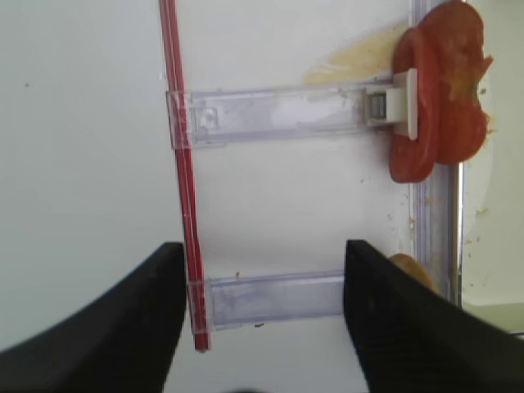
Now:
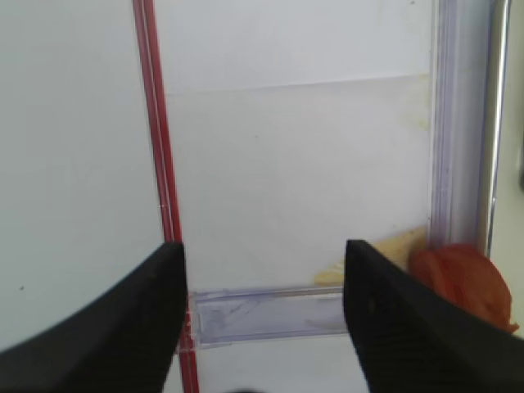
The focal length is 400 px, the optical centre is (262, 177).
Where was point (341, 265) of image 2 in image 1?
[328, 66]
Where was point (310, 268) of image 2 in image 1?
[300, 69]
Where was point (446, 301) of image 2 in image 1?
on the gripper
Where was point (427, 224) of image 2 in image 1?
[409, 22]
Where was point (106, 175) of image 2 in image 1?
out of view
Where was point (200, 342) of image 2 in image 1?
[195, 148]
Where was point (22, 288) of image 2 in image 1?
[27, 87]
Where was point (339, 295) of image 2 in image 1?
[327, 98]
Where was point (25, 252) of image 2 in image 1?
[32, 49]
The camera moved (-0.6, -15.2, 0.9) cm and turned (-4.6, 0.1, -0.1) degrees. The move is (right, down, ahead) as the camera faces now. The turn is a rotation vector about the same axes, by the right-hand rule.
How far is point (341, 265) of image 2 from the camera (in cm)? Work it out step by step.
Same point in image 1: (328, 66)
Lens distortion: small
Without the rotation = (328, 66) rotated by (4.6, -0.1, 0.1) degrees = (329, 31)
Shift in y = 31 - 265 = -234 px
Pixels from centre = 31 - 177 = -146 px
Depth = (focal length · move down - pixels from centre · move ahead) / shift = (400 · (-15.2) - (-146) · 0.9) / (-234) = (-6080 - (-131.4)) / (-234) = -5948.6 / (-234) = 25.4 cm
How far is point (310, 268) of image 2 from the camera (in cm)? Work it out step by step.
Same point in image 1: (300, 69)
Lens distortion: small
Without the rotation = (300, 69) rotated by (4.6, -0.1, 0.1) degrees = (300, 34)
Shift in y = 34 - 268 = -234 px
Pixels from centre = 34 - 177 = -143 px
Depth = (focal length · move down - pixels from centre · move ahead) / shift = (400 · (-15.2) - (-143) · 0.9) / (-234) = (-6080 - (-128.7)) / (-234) = -5951.3 / (-234) = 25.4 cm
